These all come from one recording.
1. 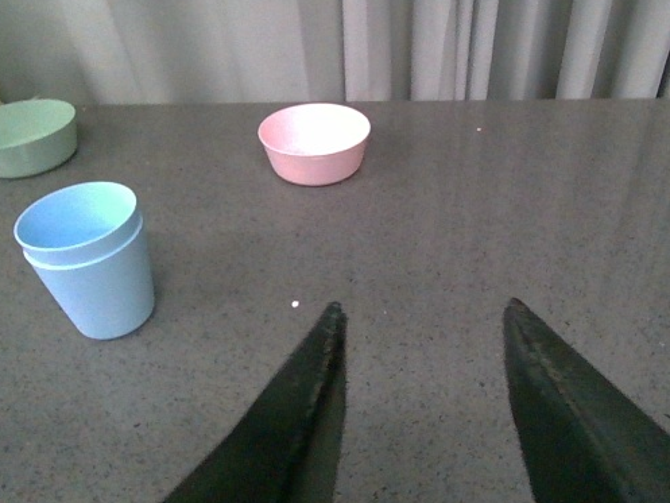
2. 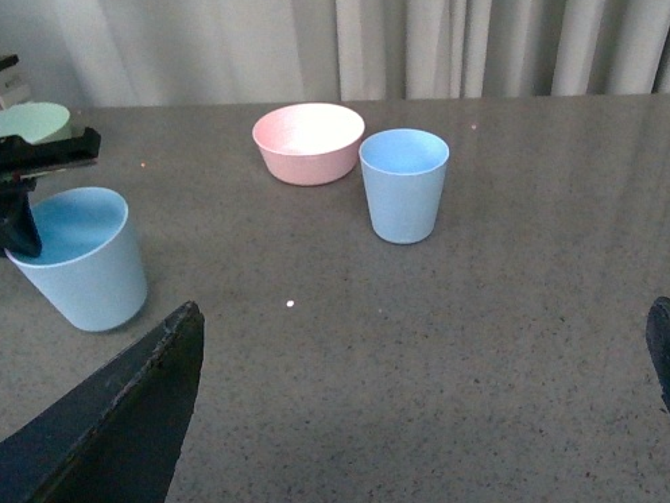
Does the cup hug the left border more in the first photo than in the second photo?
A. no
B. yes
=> B
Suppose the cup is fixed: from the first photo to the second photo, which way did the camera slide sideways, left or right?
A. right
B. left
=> B
